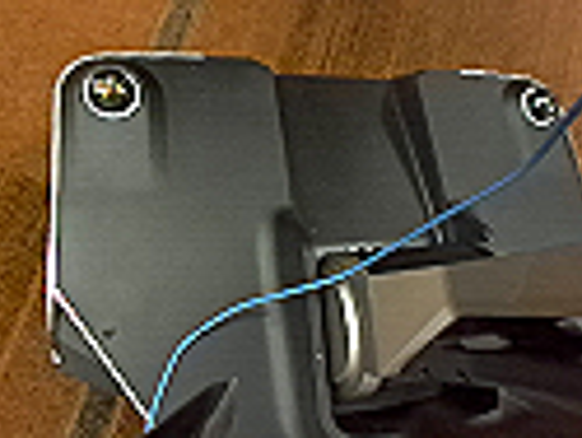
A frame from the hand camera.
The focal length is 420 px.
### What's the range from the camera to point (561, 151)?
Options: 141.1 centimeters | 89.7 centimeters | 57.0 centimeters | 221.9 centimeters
57.0 centimeters

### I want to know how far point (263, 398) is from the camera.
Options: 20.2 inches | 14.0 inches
14.0 inches

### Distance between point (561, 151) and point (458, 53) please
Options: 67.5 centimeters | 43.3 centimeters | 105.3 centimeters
43.3 centimeters

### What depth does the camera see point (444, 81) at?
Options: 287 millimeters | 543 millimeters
543 millimeters

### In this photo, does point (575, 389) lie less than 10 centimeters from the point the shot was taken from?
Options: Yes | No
No

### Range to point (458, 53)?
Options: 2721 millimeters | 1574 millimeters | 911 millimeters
911 millimeters

